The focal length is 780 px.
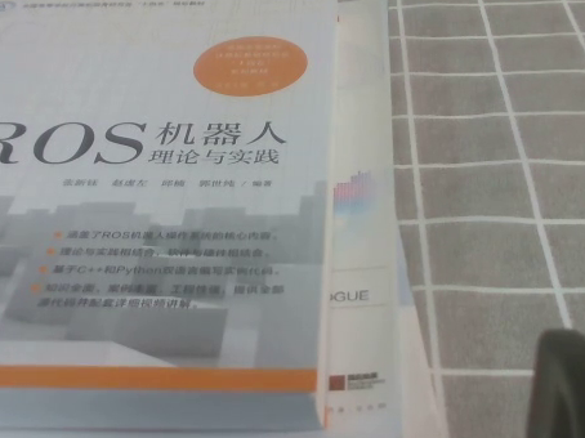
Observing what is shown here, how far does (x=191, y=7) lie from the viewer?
0.392 metres

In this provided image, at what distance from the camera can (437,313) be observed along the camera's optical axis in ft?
0.930

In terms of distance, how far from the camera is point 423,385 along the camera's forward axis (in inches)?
9.98

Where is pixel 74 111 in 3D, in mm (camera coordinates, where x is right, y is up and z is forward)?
(-91, 45, 327)

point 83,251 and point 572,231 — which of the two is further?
point 572,231

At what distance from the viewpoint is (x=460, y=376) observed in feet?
0.859

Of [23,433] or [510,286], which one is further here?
[510,286]

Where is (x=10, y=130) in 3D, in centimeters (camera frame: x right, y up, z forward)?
(-11.4, 3.6, 31.9)

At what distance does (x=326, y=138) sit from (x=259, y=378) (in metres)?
0.118

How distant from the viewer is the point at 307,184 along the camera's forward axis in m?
0.284

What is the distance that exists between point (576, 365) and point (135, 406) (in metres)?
0.154

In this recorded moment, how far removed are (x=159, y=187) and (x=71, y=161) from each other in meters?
0.040

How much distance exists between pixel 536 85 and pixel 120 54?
0.667 feet

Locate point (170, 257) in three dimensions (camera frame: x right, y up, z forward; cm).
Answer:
(-4.0, -1.3, 25.8)

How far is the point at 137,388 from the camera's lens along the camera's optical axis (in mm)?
219

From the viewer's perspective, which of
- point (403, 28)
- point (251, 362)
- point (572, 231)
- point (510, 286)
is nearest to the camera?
point (251, 362)

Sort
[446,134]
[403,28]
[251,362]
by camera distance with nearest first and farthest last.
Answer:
[251,362], [446,134], [403,28]

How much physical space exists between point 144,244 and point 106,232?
0.051ft

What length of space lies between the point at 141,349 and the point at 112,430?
2.6 centimetres

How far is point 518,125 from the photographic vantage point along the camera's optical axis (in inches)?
14.54

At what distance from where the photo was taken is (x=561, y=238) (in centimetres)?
31.0

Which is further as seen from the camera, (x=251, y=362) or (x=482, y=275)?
(x=482, y=275)

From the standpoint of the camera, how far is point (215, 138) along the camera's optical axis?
12.15 inches
